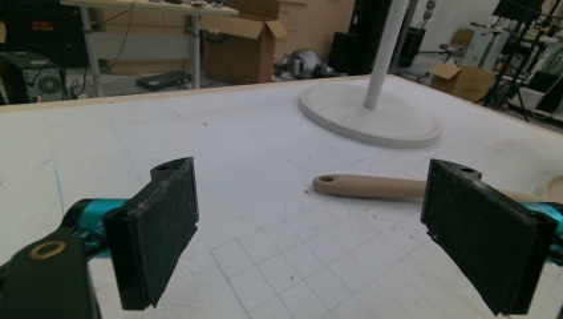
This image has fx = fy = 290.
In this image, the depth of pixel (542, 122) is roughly 2.70 m.
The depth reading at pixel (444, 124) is 0.45 m.
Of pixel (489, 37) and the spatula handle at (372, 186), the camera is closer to the spatula handle at (372, 186).
